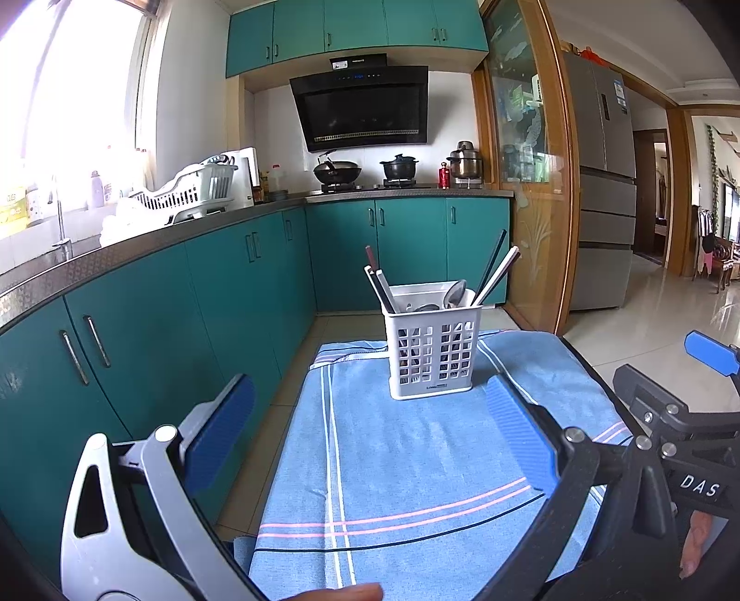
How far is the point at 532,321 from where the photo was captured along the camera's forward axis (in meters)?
1.447

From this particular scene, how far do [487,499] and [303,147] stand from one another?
2.315 meters

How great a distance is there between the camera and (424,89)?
154.1 cm

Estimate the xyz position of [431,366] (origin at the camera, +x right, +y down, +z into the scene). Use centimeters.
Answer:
(9.6, 11.4, 42.6)

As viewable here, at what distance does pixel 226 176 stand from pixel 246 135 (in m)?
1.175

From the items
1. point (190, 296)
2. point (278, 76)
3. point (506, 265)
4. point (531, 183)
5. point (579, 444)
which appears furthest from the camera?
point (278, 76)

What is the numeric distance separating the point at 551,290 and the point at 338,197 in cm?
128.9

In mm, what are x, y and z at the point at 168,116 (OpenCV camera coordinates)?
(-1041, -913, 973)

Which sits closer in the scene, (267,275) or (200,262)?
(200,262)

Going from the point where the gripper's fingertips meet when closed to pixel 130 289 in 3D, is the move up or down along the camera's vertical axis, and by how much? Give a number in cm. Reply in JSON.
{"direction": "up", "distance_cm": 4.3}

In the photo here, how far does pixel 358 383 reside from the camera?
0.492 meters

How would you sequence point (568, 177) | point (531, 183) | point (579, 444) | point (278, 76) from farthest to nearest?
1. point (278, 76)
2. point (531, 183)
3. point (568, 177)
4. point (579, 444)

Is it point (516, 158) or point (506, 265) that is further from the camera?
point (516, 158)

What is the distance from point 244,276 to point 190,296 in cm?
31.8

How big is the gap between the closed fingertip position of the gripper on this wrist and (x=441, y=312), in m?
0.276

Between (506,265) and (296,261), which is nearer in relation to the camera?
(506,265)

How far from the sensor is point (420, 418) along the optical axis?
0.401 meters

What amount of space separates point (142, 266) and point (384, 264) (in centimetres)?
143.4

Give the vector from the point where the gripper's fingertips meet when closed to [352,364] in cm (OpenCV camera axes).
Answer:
(-3.4, 10.4, 40.8)

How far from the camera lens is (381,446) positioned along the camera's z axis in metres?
0.356

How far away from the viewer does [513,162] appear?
1.515m

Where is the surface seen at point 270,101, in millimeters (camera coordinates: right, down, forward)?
(-813, -1573, 1840)

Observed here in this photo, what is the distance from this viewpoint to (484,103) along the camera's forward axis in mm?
1673

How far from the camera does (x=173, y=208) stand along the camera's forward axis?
79.3 cm

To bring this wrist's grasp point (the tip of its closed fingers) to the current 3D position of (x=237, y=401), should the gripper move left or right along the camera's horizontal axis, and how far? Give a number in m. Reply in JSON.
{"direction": "left", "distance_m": 0.051}

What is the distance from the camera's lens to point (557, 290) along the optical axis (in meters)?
1.159

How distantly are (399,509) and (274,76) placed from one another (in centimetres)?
241.9
